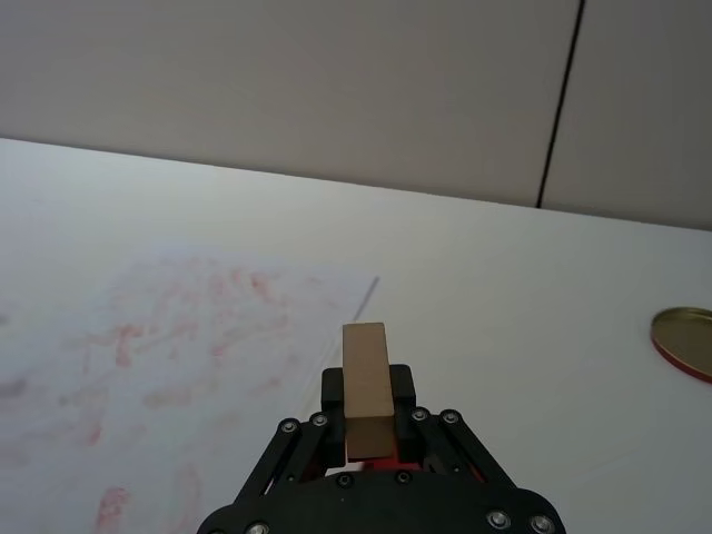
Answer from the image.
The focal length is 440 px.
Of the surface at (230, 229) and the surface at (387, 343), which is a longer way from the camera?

the surface at (230, 229)

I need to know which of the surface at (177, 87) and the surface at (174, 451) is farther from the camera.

the surface at (177, 87)

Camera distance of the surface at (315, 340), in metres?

0.295 meters

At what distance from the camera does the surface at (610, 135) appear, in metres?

0.374 meters

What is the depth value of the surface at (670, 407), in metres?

0.243 meters

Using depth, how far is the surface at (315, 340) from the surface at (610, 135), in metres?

0.306 meters

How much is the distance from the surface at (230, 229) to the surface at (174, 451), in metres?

0.226 meters

